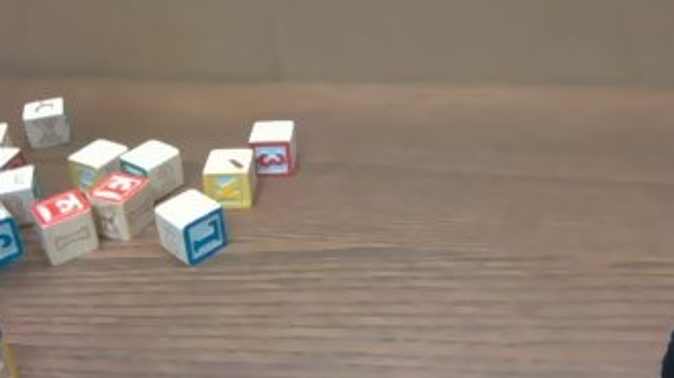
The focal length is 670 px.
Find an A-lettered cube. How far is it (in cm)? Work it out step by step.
Location: (62, 213)
Opposite edges: (54, 196), (78, 257)
Size in pixels = sqrt((78 - 54)**2 + (257 - 196)**2) = 66 px
Real size ~ 4.1 cm
Depth = focal length * real size / size in pixels = 670 * 4.1 / 66 = 41.6 cm
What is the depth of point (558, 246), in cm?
40.1
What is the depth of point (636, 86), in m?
0.597
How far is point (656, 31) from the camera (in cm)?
57.6
